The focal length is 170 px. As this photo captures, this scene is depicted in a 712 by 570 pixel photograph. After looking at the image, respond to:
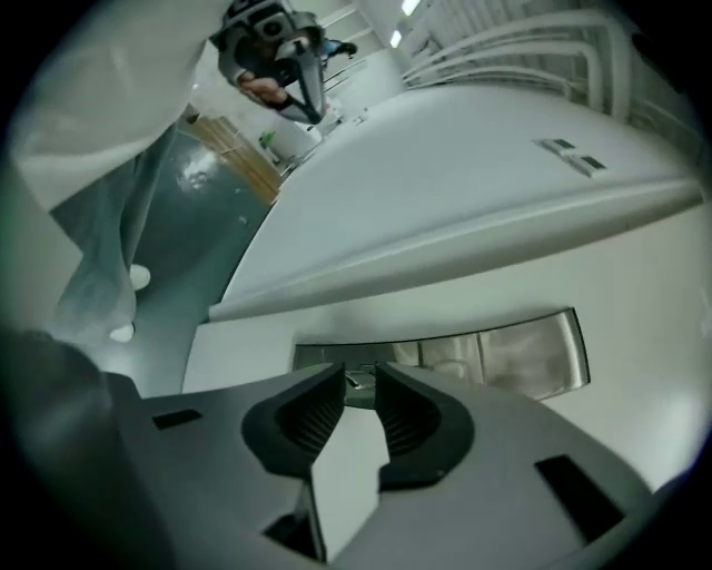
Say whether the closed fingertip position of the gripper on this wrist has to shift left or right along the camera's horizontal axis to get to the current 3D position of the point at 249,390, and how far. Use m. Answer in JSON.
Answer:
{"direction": "left", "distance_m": 0.042}

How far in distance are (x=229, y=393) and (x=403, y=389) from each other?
82 millimetres

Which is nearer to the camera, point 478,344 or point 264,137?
point 478,344

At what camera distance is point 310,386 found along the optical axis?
0.241ft

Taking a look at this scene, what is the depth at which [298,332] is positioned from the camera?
24.6cm

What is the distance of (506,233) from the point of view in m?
0.18

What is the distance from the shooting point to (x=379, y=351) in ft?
0.55

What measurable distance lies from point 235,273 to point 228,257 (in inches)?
4.38

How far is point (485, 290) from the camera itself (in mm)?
145

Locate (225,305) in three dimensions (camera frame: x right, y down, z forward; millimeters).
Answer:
(-524, 93, 563)

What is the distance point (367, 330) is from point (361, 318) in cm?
1.8

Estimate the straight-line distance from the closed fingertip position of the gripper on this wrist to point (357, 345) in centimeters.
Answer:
8.1

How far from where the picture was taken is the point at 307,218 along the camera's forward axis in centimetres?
61.4

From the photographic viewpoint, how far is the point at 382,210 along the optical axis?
1.254ft

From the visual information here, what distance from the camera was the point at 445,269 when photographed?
0.694ft

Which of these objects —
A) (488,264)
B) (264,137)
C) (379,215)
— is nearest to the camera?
(488,264)

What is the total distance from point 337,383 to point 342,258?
0.952 ft

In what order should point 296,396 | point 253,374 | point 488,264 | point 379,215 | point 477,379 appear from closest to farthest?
point 296,396, point 477,379, point 488,264, point 253,374, point 379,215

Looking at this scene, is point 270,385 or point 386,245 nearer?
point 270,385

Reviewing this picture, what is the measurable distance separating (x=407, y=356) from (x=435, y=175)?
42.0 cm

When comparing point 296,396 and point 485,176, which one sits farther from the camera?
point 485,176

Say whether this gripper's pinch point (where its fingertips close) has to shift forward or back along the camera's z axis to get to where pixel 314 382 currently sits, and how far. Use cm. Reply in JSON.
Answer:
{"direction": "back", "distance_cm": 2.8}

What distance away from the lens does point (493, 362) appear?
0.11 m

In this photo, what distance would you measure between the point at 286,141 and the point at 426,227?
3.25 m

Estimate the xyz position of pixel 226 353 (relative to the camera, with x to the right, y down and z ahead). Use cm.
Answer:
(-33.1, 18.0, 34.2)

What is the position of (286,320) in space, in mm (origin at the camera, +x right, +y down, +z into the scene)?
(-125, 67, 278)

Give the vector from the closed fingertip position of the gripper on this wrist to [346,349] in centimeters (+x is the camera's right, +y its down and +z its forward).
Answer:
(-0.6, 2.6, 8.4)
